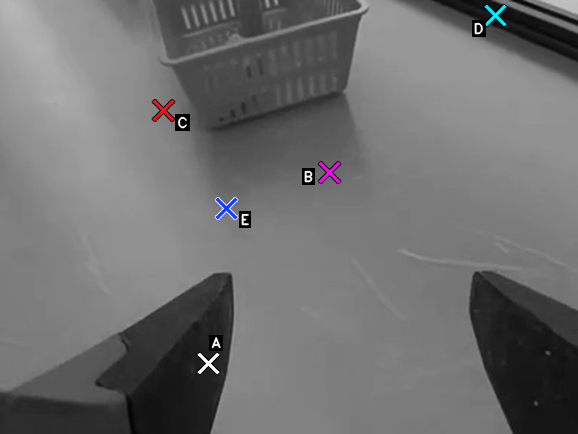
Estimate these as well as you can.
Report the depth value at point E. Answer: 251 millimeters
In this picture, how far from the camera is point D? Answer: 328 millimeters
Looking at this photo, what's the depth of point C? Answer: 317 millimeters
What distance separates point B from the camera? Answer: 258 millimeters
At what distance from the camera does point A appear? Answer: 86 millimeters
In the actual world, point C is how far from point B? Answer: 127 millimeters
